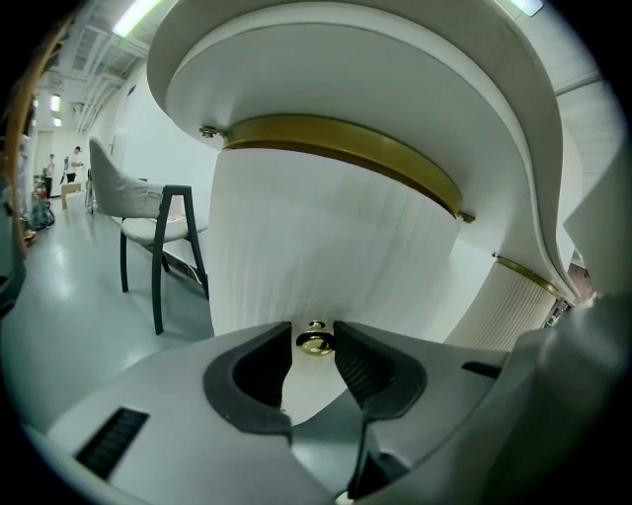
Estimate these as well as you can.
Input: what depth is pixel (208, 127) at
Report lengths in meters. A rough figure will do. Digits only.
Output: 0.12
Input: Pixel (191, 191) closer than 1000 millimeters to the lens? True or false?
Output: True
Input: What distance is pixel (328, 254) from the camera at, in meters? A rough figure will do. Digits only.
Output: 0.09
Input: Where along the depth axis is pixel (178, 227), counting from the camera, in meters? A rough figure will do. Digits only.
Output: 0.51
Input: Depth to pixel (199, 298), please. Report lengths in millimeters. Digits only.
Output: 763
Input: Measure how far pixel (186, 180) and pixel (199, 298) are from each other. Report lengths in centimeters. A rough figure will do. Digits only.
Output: 73
